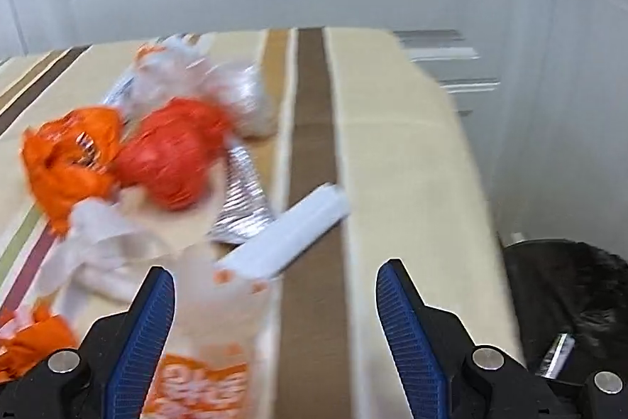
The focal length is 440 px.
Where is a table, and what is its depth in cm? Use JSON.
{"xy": [410, 187], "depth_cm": 23.2}
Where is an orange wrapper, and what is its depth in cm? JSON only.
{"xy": [66, 158], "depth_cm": 22.9}
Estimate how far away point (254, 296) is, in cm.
18.2
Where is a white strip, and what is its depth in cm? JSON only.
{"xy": [289, 233], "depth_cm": 19.9}
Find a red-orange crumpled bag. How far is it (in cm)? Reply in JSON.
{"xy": [168, 152], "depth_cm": 21.3}
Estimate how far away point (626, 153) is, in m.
0.415
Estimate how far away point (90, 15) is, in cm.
57.0
